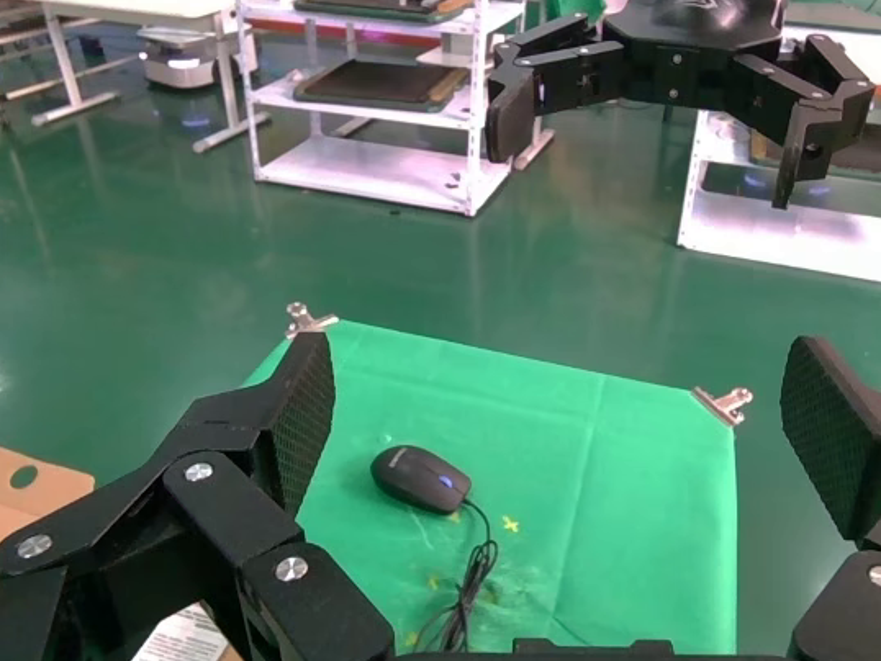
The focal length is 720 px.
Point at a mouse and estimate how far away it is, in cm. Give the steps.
Position in the image: (413, 475)
Edge pixels: (375, 460), (466, 496)
Size in the image = √((466 − 375)² + (496 − 460)²) = 98 px
Physical size ≈ 9.9 cm
Depth = focal length × physical size / size in the image = 720 × 9.9 / 98 = 72.7 cm
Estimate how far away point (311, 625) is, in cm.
7.8
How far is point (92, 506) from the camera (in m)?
0.100
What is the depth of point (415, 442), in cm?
78.0
